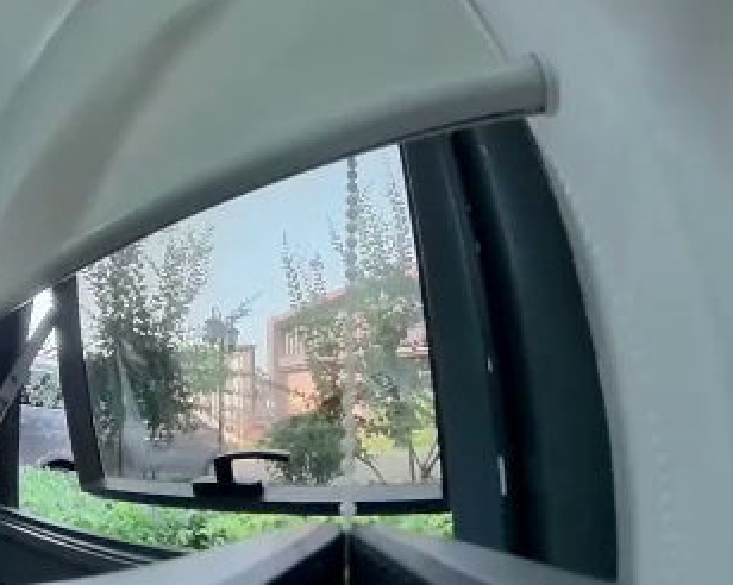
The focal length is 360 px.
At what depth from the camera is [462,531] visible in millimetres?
174

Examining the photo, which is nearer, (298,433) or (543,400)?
(543,400)

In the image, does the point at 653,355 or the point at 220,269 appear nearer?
the point at 653,355

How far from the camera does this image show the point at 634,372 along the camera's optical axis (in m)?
0.138

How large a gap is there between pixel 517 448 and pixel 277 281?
1.256ft

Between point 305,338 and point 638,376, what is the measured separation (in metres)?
0.392

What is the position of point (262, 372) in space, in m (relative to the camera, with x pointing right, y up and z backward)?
(-0.143, -0.108, -0.475)

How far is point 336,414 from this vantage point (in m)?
0.447

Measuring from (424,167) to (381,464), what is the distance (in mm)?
350

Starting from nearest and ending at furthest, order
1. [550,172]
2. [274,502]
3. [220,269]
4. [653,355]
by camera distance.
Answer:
[653,355]
[550,172]
[274,502]
[220,269]

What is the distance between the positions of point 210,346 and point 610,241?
0.496 m

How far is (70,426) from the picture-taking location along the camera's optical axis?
1.660ft

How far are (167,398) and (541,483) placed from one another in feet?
1.740

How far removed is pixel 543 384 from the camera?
0.172 metres

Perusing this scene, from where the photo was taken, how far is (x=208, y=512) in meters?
0.477

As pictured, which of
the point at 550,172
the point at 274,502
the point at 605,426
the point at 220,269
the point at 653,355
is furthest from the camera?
the point at 220,269

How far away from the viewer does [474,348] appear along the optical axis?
0.698 feet

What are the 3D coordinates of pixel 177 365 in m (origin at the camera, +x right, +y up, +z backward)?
(-0.292, -0.106, -0.504)

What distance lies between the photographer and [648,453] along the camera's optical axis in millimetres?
123

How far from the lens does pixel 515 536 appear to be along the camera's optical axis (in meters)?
0.169

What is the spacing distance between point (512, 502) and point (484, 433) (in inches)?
1.73

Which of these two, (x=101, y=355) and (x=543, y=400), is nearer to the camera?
(x=543, y=400)

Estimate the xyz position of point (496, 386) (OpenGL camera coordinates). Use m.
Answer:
(0.078, -0.054, -0.203)
